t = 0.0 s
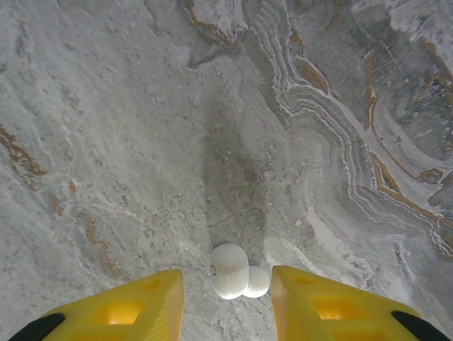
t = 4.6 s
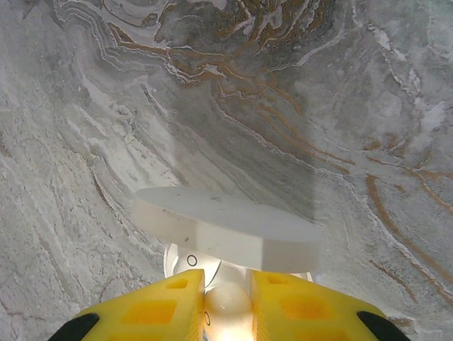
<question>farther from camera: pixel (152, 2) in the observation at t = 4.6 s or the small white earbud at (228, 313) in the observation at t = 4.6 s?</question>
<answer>Of the two, pixel (152, 2) in the observation at t = 4.6 s and the small white earbud at (228, 313) in the observation at t = 4.6 s, the farther is pixel (152, 2) in the observation at t = 4.6 s.</answer>
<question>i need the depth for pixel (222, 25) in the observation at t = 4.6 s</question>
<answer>Seen from the camera, pixel (222, 25) in the observation at t = 4.6 s lies at a depth of 128 millimetres.</answer>
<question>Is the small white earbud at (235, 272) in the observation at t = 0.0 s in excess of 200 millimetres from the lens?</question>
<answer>No</answer>
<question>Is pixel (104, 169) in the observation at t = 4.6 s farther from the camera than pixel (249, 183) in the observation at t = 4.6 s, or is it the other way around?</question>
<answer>Of pixel (104, 169) in the observation at t = 4.6 s and pixel (249, 183) in the observation at t = 4.6 s, the one with the larger depth is pixel (104, 169) in the observation at t = 4.6 s.</answer>
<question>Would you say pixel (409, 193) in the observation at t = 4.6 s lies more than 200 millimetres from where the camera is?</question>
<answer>No</answer>
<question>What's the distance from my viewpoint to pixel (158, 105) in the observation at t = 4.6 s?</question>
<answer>The camera depth at pixel (158, 105) in the observation at t = 4.6 s is 141 millimetres.</answer>
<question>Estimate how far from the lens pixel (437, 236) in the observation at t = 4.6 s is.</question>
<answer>The estimated depth of pixel (437, 236) in the observation at t = 4.6 s from the camera is 95 millimetres.</answer>
